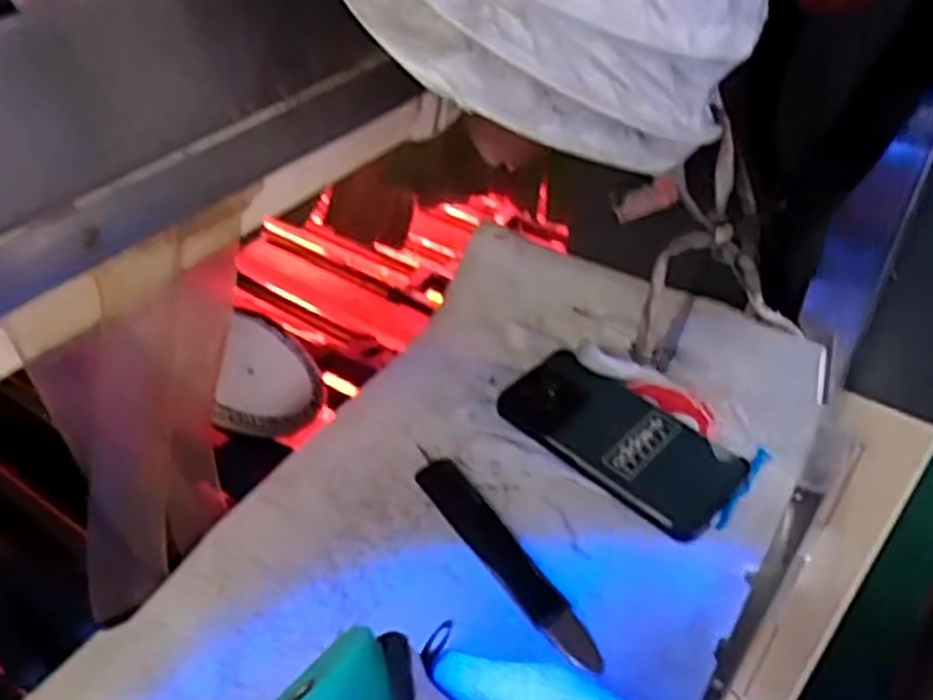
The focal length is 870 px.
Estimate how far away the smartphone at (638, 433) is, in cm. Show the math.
Opposite edges: (529, 371), (722, 507)
True span parallel to the image plane ~ 16.0 cm
Span in pixels = sqrt((722 - 529)**2 + (507 - 371)**2) = 236 px
Depth = focal length * true span / span in pixels = 870 * 16.0 / 236 = 59.0 cm
